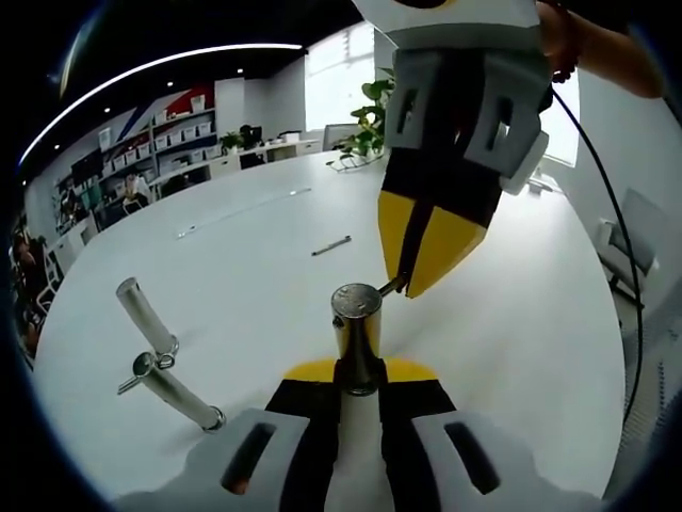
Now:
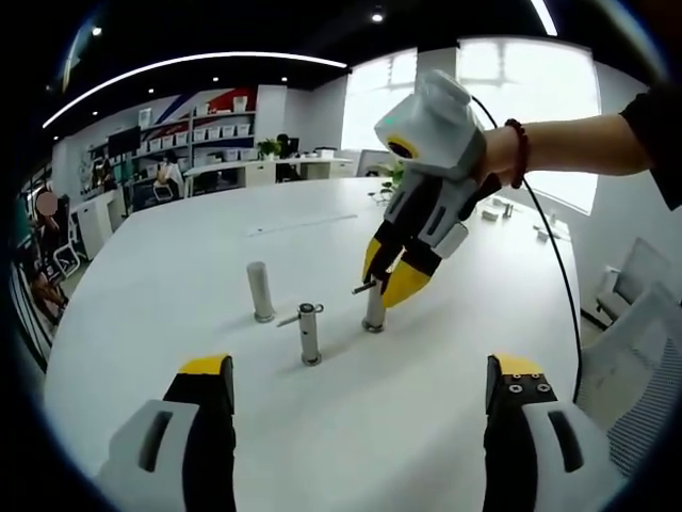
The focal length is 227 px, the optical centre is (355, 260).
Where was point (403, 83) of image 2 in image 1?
[361, 55]
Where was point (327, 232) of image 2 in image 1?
[270, 213]
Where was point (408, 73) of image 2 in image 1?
[365, 44]
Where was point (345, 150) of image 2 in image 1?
[311, 131]
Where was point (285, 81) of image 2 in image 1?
[241, 73]
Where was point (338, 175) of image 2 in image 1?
[304, 154]
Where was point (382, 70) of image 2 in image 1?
[338, 46]
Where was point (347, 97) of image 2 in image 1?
[306, 78]
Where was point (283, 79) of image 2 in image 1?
[239, 71]
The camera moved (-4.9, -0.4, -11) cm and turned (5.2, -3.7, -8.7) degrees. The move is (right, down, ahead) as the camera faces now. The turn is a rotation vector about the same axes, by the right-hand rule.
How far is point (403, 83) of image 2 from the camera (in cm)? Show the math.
In image 1: (361, 55)
Lens distortion: too large to triangulate
Depth by eye ≈ 265.4 cm
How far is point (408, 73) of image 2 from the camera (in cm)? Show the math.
In image 1: (365, 44)
Lens distortion: too large to triangulate
Depth by eye ≈ 250.4 cm
